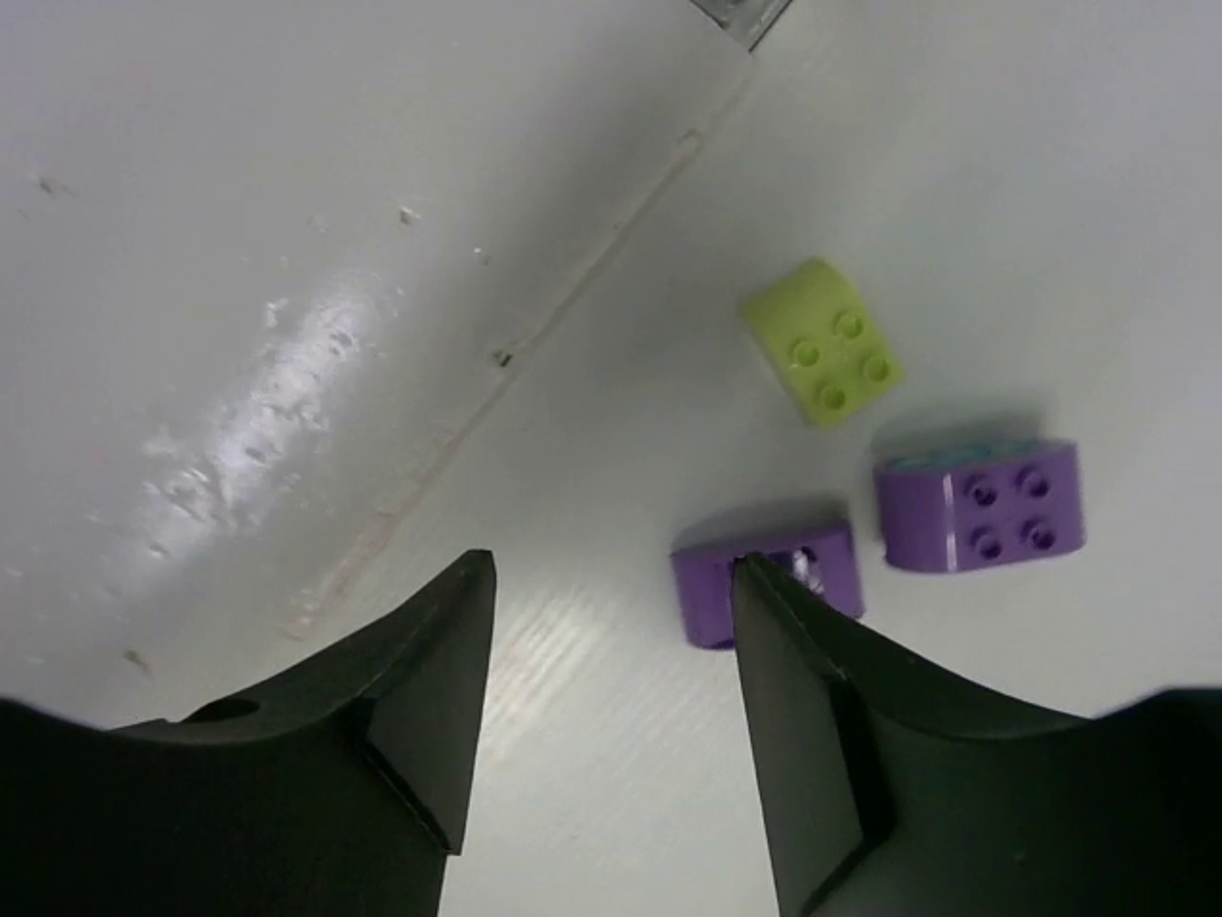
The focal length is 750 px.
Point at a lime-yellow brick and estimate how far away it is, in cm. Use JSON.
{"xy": [821, 339], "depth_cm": 23.4}
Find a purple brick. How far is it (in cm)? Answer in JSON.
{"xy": [995, 505], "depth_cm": 22.0}
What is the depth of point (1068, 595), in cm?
26.5
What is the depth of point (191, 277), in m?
0.241
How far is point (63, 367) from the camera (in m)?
0.243
